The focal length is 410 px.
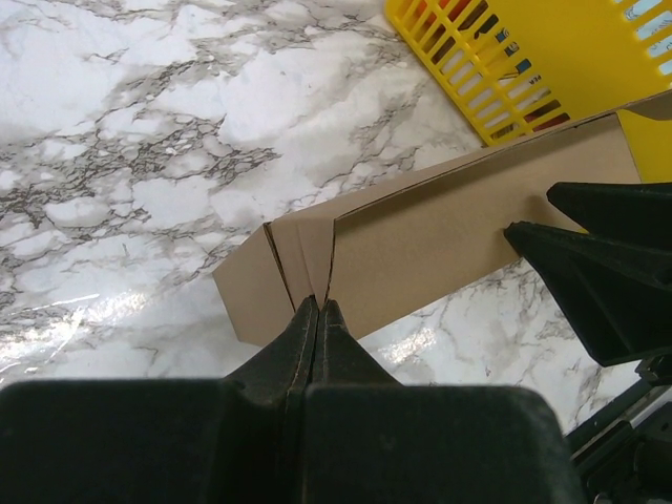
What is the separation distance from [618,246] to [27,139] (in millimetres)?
375

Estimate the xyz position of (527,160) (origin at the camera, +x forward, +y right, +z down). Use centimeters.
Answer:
(23.8, 11.0, -5.6)

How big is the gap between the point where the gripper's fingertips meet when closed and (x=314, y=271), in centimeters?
2.2

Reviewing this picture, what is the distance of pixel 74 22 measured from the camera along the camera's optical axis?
0.32 metres

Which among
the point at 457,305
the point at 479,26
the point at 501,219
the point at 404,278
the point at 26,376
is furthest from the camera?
the point at 457,305

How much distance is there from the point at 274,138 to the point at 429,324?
0.23 meters

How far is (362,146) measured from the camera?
1.334ft

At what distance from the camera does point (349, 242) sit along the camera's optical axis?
0.603 feet

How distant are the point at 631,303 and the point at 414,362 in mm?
236

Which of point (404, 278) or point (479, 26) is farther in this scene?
point (479, 26)

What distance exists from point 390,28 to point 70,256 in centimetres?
38.1

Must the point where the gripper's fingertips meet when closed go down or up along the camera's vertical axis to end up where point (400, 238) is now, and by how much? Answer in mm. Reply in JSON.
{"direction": "up", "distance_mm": 27}

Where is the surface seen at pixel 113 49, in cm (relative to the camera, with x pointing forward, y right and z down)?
(32.8, -18.1, -16.7)

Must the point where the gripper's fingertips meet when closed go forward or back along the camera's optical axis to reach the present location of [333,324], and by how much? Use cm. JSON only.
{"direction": "back", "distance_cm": 3.5}

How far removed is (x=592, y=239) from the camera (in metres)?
0.18

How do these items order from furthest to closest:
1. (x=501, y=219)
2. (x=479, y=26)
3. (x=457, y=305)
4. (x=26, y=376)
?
(x=457, y=305), (x=479, y=26), (x=26, y=376), (x=501, y=219)

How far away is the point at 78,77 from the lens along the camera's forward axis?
0.31 m

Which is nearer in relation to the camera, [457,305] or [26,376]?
[26,376]

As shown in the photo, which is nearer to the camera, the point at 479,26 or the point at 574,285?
the point at 574,285

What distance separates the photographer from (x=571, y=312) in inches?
8.09

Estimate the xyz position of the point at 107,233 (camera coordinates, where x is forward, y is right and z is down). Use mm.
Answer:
(307, -174, -18)

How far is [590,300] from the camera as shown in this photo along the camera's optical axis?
0.646ft

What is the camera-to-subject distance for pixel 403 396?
3.2 centimetres

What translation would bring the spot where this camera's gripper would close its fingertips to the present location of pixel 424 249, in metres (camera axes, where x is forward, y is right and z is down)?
(0.051, 0.048, -0.022)

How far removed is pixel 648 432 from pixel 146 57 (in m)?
0.68

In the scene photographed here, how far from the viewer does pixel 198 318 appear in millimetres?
324

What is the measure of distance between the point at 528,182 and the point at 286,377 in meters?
0.21
